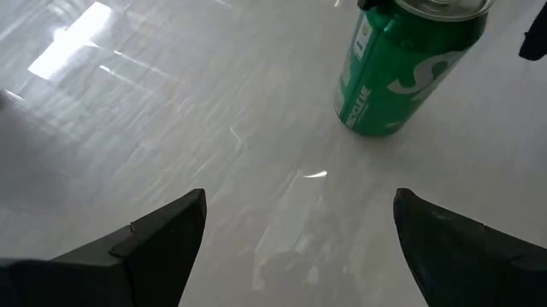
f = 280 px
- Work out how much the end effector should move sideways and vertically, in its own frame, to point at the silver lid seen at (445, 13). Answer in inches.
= right 2.9, up 3.0
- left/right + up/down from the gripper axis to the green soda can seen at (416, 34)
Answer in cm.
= right 6.3, up 6.6
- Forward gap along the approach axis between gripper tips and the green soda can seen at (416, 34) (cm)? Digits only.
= 5.9
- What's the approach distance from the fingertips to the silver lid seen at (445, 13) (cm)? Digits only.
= 5.5
